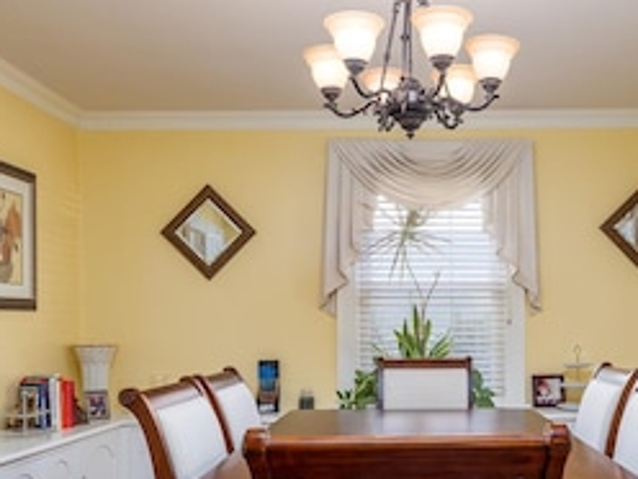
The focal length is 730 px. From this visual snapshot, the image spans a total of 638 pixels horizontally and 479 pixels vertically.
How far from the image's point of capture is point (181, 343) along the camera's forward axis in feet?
15.3

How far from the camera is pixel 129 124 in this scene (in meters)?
4.86

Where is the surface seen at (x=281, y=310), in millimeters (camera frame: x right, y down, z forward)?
(-206, 465, 4620)

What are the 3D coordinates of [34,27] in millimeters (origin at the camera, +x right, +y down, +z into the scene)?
(-1209, -895, 3573)

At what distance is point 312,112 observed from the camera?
465cm

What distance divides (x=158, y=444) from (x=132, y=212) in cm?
301

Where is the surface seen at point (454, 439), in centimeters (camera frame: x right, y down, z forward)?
(23, 33, 115)

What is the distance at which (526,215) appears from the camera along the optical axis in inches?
173

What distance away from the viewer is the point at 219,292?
15.3 ft

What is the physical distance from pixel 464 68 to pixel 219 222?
7.83 feet

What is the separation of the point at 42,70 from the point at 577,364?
11.2ft

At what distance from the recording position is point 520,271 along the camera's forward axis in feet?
14.3

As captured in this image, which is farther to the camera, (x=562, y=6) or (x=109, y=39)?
(x=109, y=39)

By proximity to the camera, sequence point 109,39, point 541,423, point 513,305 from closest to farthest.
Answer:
point 541,423 < point 109,39 < point 513,305

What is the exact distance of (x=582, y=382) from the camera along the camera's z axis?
169 inches

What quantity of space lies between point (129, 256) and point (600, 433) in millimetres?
3178

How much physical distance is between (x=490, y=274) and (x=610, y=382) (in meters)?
1.86

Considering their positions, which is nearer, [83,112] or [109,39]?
[109,39]

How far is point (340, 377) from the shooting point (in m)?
4.51

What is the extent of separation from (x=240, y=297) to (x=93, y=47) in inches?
64.3

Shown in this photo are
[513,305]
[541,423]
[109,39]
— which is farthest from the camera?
[513,305]

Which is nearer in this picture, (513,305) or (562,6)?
(562,6)

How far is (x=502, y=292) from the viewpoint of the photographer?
4.47 m
